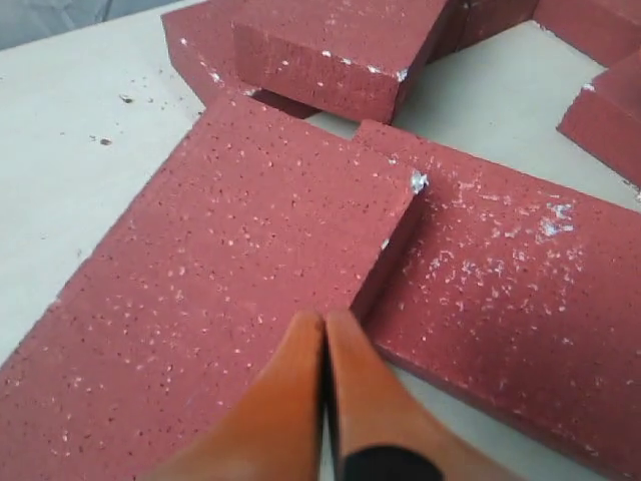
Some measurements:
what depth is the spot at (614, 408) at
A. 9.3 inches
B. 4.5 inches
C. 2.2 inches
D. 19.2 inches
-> A
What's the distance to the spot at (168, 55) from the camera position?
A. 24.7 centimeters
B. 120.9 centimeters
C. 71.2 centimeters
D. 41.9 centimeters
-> D
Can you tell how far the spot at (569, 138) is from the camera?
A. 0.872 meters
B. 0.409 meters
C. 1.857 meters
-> B
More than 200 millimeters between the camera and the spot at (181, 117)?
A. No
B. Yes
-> B
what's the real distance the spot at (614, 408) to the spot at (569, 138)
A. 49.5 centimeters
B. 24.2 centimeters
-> B
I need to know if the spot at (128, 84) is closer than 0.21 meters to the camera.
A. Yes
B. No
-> B
